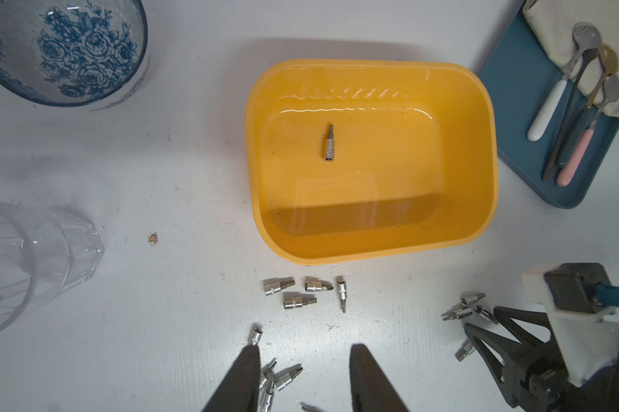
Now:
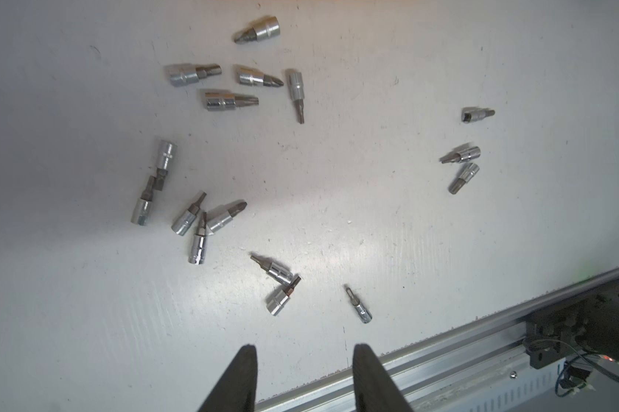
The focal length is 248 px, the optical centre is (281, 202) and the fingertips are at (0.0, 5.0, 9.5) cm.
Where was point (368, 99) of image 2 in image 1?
[390, 291]
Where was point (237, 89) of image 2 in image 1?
[304, 292]
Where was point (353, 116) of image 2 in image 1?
[379, 303]
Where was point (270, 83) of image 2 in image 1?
[325, 289]
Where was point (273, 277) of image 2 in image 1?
out of view
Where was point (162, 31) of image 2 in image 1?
[261, 260]
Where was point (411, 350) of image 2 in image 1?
out of view
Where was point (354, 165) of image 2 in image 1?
[379, 338]
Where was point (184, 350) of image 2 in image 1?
out of view
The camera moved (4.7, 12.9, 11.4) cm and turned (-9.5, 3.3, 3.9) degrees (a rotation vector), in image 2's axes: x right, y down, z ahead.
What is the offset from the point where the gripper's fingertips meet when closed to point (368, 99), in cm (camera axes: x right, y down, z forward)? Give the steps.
Match in image 1: (390, 291)
Lens distortion: small, but non-square pixels can throw off triangulation
Estimated depth ~ 22.1 cm
Right of the camera ~ 7.7 cm
Down from the camera ~ -8.7 cm
Offset = (right, down, depth) - fingertips = (7.7, -8.7, 22.1) - (0.0, 5.0, 9.5) = (7.7, -13.7, 12.6) cm
If I closed now, would that point be between the fingertips? no
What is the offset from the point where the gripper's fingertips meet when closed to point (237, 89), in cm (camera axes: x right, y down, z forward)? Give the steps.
Match in image 1: (304, 292)
Lens distortion: small, but non-square pixels can throw off triangulation
Estimated depth ~ 19.0 cm
Right of the camera ~ -3.4 cm
Down from the camera ~ -8.1 cm
Offset = (right, down, depth) - fingertips = (-3.4, -8.1, 19.0) - (0.0, 5.0, 9.5) = (-3.4, -13.1, 9.5) cm
If I closed now, would that point be between the fingertips? no
